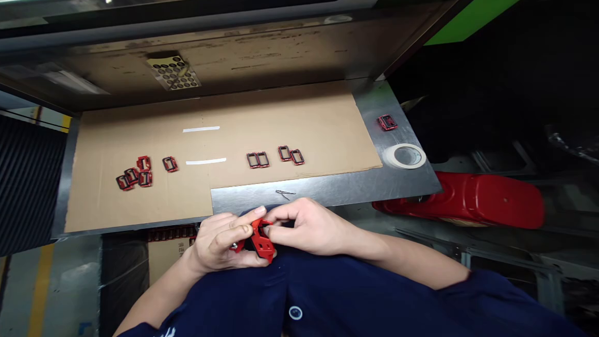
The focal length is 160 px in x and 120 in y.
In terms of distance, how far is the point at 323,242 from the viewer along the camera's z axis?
0.615 feet

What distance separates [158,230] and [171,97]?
84.8cm

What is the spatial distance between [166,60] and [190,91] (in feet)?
0.52

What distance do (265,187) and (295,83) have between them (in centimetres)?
51.8

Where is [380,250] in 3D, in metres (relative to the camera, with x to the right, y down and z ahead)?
(0.086, 0.122, 0.223)

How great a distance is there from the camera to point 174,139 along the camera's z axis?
46.8cm

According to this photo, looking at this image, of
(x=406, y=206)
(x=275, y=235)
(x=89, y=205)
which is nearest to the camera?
(x=275, y=235)

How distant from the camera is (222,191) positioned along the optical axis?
0.47 m

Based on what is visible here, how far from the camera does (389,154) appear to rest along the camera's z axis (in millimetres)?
608

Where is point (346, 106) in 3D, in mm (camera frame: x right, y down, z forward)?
(154, -292, 617)

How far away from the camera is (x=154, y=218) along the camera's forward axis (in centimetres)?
40.7

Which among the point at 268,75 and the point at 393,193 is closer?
the point at 268,75

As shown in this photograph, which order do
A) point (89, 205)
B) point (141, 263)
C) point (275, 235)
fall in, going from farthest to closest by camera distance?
point (141, 263)
point (89, 205)
point (275, 235)

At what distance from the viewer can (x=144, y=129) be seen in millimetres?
453

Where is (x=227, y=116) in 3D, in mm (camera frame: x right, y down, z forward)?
(-249, -243, 517)

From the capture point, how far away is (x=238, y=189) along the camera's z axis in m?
0.48

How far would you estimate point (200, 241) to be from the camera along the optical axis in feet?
0.59

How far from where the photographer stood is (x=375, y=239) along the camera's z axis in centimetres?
23.4

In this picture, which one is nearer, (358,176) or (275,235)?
(275,235)

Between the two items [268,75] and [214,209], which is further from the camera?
[268,75]

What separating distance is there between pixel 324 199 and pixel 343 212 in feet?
3.10

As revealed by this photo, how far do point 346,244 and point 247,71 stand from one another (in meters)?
0.60

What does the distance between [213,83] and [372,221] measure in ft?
5.14
